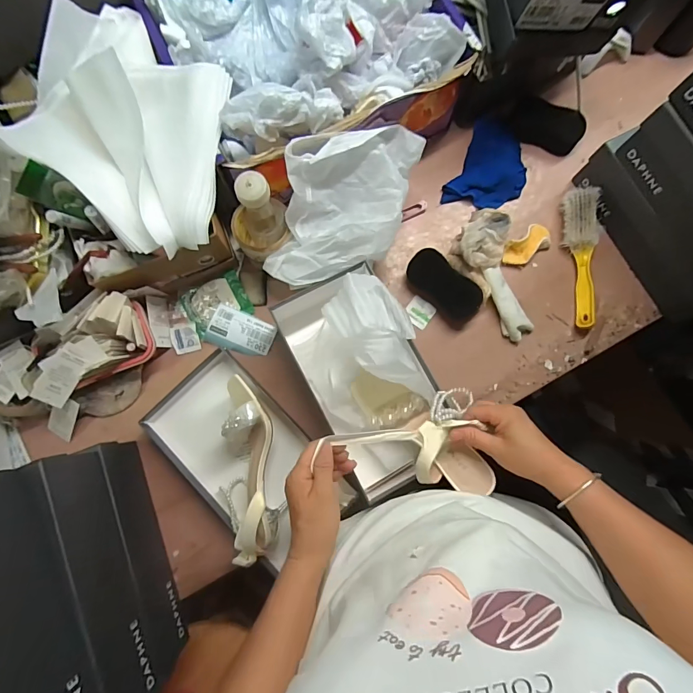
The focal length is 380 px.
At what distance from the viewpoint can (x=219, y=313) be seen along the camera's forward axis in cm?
60.2

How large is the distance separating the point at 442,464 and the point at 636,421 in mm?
878

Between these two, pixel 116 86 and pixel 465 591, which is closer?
pixel 465 591

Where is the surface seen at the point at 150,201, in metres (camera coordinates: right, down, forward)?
(-0.255, -0.189, 0.496)

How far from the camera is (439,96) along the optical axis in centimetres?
56.6

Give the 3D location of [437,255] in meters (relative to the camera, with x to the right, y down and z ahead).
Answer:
(0.144, -0.143, 0.601)

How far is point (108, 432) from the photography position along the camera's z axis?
0.603m

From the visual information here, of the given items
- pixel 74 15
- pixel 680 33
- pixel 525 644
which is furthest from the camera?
pixel 680 33

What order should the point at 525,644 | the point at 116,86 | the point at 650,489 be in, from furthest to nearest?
the point at 650,489 → the point at 116,86 → the point at 525,644

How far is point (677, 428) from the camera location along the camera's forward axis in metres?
0.936

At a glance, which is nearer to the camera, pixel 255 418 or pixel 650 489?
pixel 255 418

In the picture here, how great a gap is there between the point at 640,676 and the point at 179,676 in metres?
0.595

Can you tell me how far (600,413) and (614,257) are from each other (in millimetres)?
693

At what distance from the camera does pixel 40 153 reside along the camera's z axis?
47.3cm

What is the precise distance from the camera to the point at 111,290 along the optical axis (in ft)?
1.756

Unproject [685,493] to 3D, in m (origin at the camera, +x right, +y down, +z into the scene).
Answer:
(1.021, 0.444, 1.146)

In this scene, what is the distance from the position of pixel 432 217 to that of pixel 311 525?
1.680 ft

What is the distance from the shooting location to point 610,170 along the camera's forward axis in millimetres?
578

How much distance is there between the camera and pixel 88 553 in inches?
16.52

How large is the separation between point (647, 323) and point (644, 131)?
29.1cm

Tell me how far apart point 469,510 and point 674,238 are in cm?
50.5

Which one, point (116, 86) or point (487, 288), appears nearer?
point (116, 86)

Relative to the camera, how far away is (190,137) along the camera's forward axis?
1.648 ft
